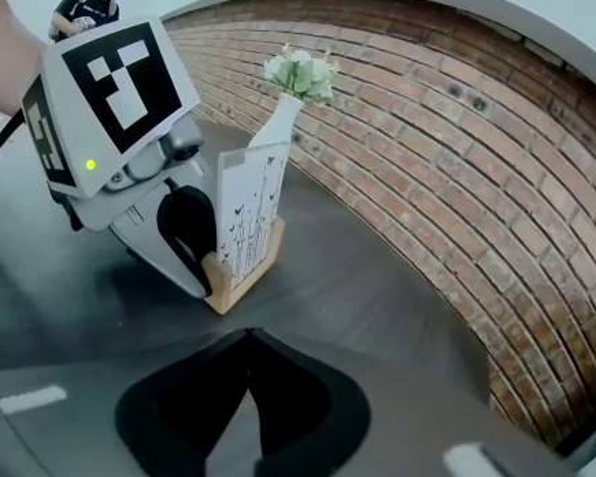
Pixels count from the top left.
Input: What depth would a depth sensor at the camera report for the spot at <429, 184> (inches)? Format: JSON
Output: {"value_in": 20.6}
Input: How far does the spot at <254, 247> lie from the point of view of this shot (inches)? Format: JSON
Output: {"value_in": 7.9}
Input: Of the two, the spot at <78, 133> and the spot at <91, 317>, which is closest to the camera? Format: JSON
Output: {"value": "spot at <78, 133>"}
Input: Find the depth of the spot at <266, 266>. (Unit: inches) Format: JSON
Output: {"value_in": 9.8}
